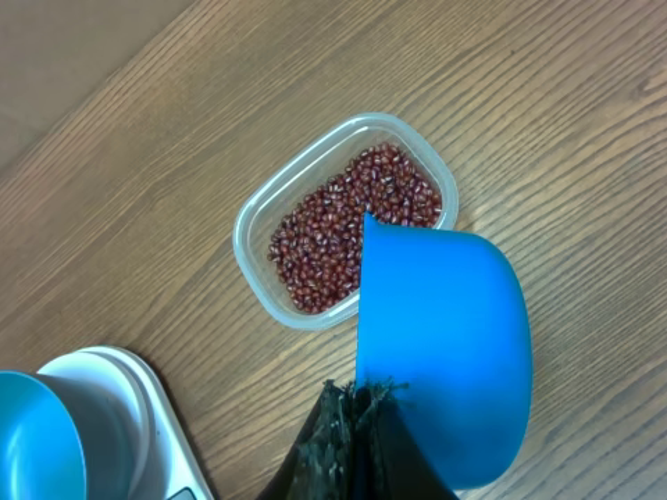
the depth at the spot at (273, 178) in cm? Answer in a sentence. The spot at (273, 178) sits 33.7 centimeters from the camera.
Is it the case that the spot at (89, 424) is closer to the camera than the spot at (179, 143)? Yes
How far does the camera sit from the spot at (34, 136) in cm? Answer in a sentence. Seen from the camera, the spot at (34, 136) lies at a depth of 52.9 centimeters.
